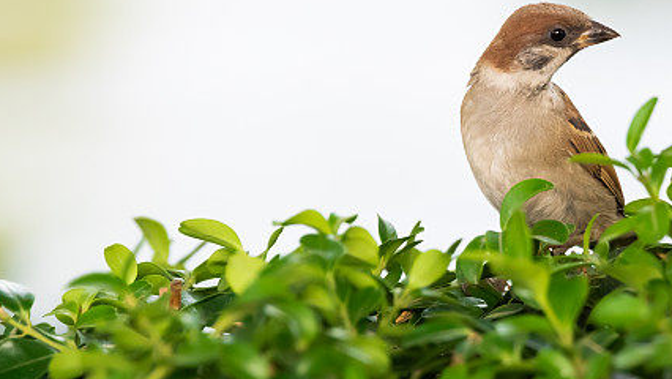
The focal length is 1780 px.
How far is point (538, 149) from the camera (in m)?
0.684
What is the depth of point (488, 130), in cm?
69.1
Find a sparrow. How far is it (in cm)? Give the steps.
Position in the image: (538, 120)
Endpoints: (516, 10), (567, 243)
Apparent span = √((567 - 516)² + (243 - 10)²) = 239 px
Real span ≈ 9.3 cm
Depth = focal length · real span / apparent span = 1780 · 9.3 / 239 = 69.3 cm
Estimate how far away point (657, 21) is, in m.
1.021
